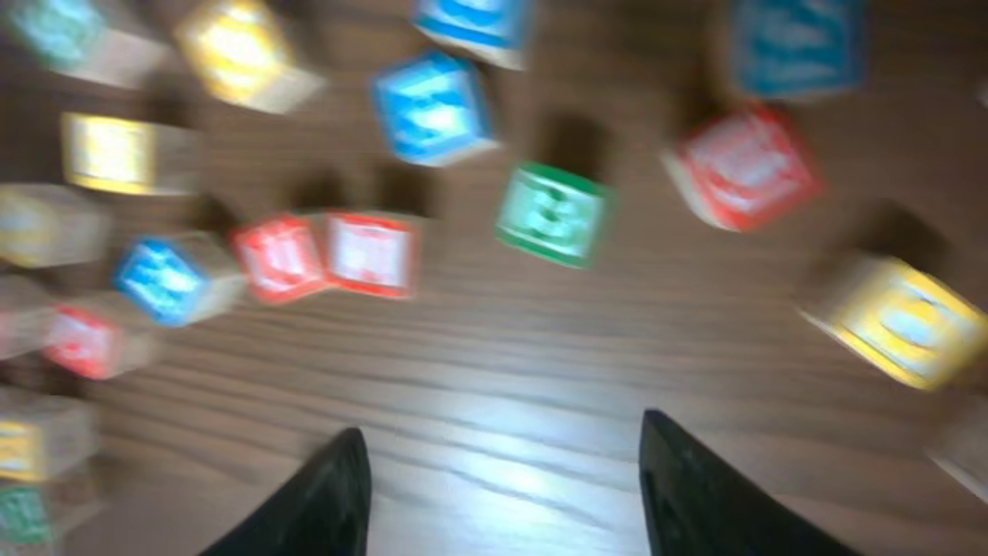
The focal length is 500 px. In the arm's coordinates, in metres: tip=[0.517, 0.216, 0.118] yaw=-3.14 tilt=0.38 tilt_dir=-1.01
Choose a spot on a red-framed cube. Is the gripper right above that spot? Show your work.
Red-framed cube: at (372, 238)
Where the gripper would land: (549, 327)
Gap right in the picture ~ -0.064 m
Gap up in the picture ~ 0.037 m
Picture right, in the arm's axes = (cos(yaw), sin(yaw)) = (cos(-3.14), sin(-3.14)) = (-1.000, -0.002)
Picture up, in the arm's axes = (-sin(yaw), cos(yaw)) = (0.002, -1.000)
Move = gap right * picture right + gap up * picture up = -0.064 * (-1.000, -0.002) + 0.037 * (0.002, -1.000) = (0.064, -0.037) m
Goal = tip + move = (0.517, 0.216) + (0.064, -0.037) = (0.581, 0.179) m
Length of the move = sqrt(0.064**2 + (-0.037)**2) = 0.074 m
Lined up (within 0.02 m)? 0.074 >= 0.02, so no
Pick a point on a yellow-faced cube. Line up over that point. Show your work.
Yellow-faced cube: at (889, 311)
Where the gripper would land: (549, 327)
Gap right in the picture ~ 0.110 m
Gap up in the picture ~ 0.017 m
Picture right, in the arm's axes = (cos(yaw), sin(yaw)) = (cos(-3.14), sin(-3.14)) = (-1.000, -0.002)
Picture up, in the arm's axes = (-sin(yaw), cos(yaw)) = (0.002, -1.000)
Move = gap right * picture right + gap up * picture up = 0.110 * (-1.000, -0.002) + 0.017 * (0.002, -1.000) = (-0.110, -0.017) m
Goal = tip + move = (0.517, 0.216) + (-0.110, -0.017) = (0.407, 0.199) m
Length of the move = sqrt((-0.110)**2 + (-0.017)**2) = 0.111 m
Lined up before moving (within 0.02 m)? 0.111 >= 0.02, so no
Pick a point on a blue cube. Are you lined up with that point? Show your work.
Blue cube: at (485, 25)
Where the gripper would land: (549, 327)
Gap right in the picture ~ -0.020 m
Gap up in the picture ~ 0.110 m
Picture right, in the arm's axes = (cos(yaw), sin(yaw)) = (cos(-3.14), sin(-3.14)) = (-1.000, -0.002)
Picture up, in the arm's axes = (-sin(yaw), cos(yaw)) = (0.002, -1.000)
Move = gap right * picture right + gap up * picture up = -0.020 * (-1.000, -0.002) + 0.110 * (0.002, -1.000) = (0.020, -0.110) m
Goal = tip + move = (0.517, 0.216) + (0.020, -0.110) = (0.537, 0.106) m
Length of the move = sqrt(0.020**2 + (-0.110)**2) = 0.112 m
Lined up (within 0.02 m)? 0.112 >= 0.02, so no
